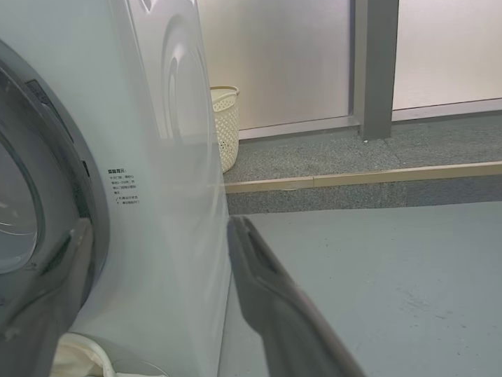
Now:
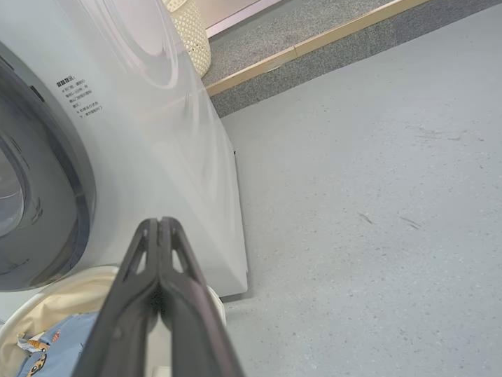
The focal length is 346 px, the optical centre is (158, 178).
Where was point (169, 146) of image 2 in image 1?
[182, 245]
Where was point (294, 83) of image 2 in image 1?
[304, 207]
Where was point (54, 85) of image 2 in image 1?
[105, 170]
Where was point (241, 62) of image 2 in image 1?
[262, 172]
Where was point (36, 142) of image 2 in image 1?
[72, 210]
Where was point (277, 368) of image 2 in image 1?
out of view
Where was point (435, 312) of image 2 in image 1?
out of view
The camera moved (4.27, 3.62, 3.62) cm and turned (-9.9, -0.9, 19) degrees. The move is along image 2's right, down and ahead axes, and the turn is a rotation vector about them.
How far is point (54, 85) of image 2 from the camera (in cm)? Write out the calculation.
Same point in image 1: (105, 170)
Lens distortion: small
With the camera's turn undone = (105, 170) rotated by (9.9, 0.9, -19) degrees = (100, 128)
Shift in x = 100 - 54 = 46 px
Pixels from centre = 100 - 158 = -58 px
Depth = (focal length · move right - pixels from centre · move ahead) / shift = (346 · 4.27 - (-58) · 3.62) / 46 = (1477.42 - (-209.96)) / 46 = 1687.38 / 46 = 36.7 cm
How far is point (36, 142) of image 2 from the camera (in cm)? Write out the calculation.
Same point in image 1: (72, 210)
Lens distortion: small
With the camera's turn undone = (72, 210) rotated by (9.9, 0.9, -19) degrees = (83, 176)
Shift in x = 83 - 36 = 47 px
Pixels from centre = 83 - 158 = -75 px
Depth = (focal length · move right - pixels from centre · move ahead) / shift = (346 · 4.27 - (-75) · 3.62) / 47 = (1477.42 - (-271.5)) / 47 = 1748.92 / 47 = 37.2 cm
